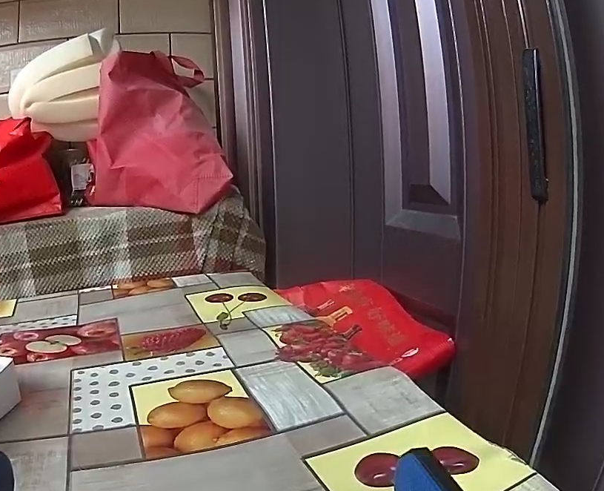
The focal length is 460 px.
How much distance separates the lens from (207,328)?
0.527 m

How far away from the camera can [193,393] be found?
1.239ft

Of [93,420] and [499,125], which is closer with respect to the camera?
[93,420]

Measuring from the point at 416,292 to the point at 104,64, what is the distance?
712 millimetres

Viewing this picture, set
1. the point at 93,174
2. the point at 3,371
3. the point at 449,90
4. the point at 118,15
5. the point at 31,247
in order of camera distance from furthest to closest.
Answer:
the point at 118,15
the point at 93,174
the point at 31,247
the point at 449,90
the point at 3,371

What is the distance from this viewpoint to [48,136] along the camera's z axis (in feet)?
2.805

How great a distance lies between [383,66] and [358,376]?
64.2cm

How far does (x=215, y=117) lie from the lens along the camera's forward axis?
113.1cm

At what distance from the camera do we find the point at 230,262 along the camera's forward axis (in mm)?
864

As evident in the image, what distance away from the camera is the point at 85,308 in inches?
24.08

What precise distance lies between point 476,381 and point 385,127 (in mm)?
529

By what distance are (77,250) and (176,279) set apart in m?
0.222

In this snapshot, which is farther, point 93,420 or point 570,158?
point 570,158

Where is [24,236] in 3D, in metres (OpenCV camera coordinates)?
(-0.509, -0.030, 0.740)

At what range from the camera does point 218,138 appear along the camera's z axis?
1079 millimetres

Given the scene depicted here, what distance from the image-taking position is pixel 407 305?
824 millimetres

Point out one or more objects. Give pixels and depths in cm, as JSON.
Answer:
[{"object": "red bag", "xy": [364, 320], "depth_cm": 80.3}, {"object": "dark door", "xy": [431, 113], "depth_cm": 72.5}]

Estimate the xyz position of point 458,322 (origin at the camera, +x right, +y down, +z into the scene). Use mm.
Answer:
(254, 113, 697)
